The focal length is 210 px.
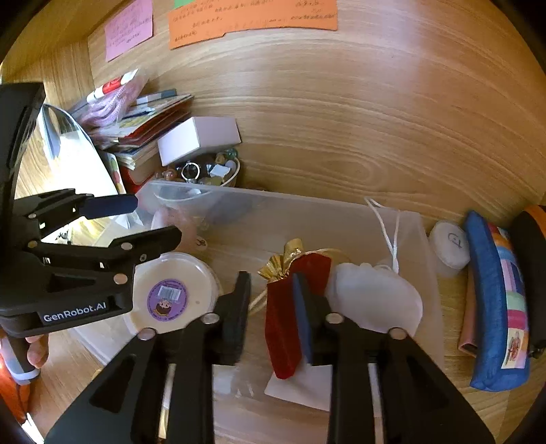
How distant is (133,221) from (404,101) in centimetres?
35.6

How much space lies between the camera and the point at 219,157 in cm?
23.1

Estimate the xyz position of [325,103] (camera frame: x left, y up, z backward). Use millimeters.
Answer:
(-55, 123, -181)

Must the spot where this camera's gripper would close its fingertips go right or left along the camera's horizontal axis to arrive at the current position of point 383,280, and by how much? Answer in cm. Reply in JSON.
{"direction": "right", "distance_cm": 6.1}

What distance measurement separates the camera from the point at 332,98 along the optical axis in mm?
174

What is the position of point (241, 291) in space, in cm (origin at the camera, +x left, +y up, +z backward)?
(1.4, -3.0, -9.5)

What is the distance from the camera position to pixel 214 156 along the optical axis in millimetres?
232

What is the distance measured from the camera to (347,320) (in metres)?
0.075

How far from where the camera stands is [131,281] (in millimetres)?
81

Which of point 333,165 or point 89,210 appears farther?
point 333,165

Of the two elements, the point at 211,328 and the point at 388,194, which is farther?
the point at 388,194

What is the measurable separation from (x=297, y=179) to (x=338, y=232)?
0.112m

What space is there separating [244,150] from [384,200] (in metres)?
0.185

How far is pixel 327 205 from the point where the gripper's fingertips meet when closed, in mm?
70

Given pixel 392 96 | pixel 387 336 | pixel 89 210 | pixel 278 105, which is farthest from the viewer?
pixel 278 105

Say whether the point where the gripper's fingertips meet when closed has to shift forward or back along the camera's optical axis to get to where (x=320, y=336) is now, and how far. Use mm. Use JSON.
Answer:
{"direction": "back", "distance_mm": 58}

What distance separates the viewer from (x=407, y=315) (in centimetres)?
8.2

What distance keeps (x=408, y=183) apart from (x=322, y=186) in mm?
106

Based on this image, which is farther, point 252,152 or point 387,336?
point 252,152

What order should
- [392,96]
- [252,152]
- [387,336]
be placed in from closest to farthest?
1. [387,336]
2. [392,96]
3. [252,152]

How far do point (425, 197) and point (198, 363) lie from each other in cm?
26.0

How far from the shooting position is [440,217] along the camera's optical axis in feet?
0.652

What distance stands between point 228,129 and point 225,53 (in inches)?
3.75

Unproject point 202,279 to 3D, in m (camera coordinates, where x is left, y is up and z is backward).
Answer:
(0.041, -0.032, -0.119)

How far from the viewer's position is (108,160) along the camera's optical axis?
19.1cm

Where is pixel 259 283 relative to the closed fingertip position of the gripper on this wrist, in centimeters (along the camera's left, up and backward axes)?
(1.1, -1.6, -5.8)

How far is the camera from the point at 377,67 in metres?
0.132
